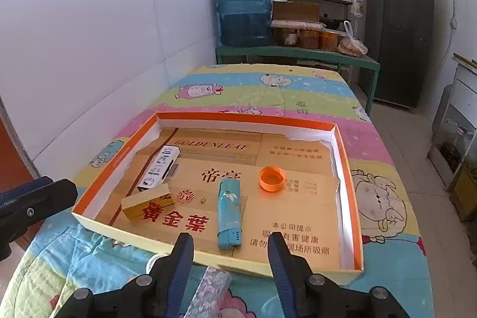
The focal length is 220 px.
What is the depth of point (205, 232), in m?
0.216
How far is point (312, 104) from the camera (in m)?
0.417
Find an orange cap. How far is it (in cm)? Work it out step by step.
Pixel: (271, 177)
Endpoints: (259, 179), (285, 179)
Apparent size = 285 − 259 = 26 px
True size ≈ 3.0 cm
Depth = focal length × true size ÷ apparent size = 220 × 3.0 ÷ 26 = 25.4 cm
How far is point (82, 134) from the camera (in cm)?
30.4
